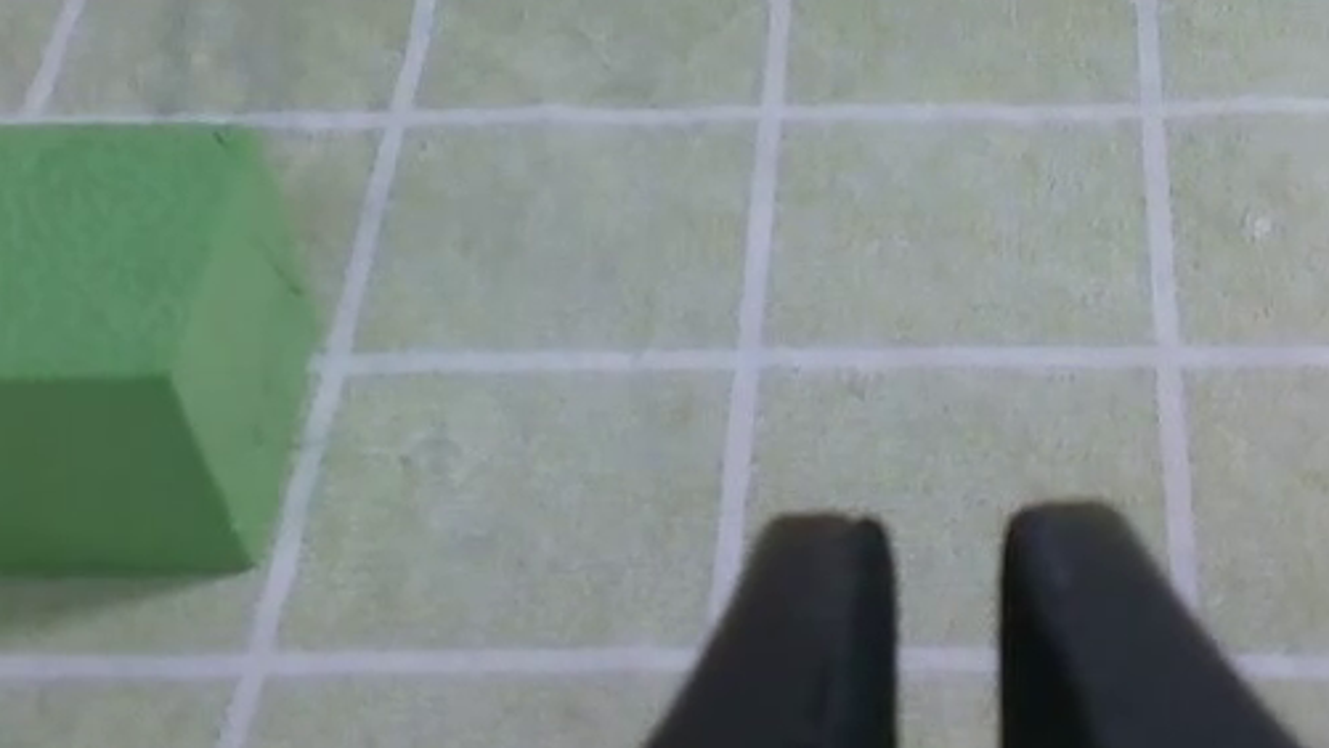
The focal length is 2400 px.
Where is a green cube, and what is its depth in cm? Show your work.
Pixel: (75, 348)
Opposite edges: (77, 575), (84, 124)
Apparent size = √((84 − 77)² + (575 − 124)²) = 451 px
True size ≈ 4.7 cm
Depth = focal length × true size ÷ apparent size = 2400 × 4.7 ÷ 451 = 25.0 cm
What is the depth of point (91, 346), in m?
0.234
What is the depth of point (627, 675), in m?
0.242
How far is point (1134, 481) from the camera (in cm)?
25.3
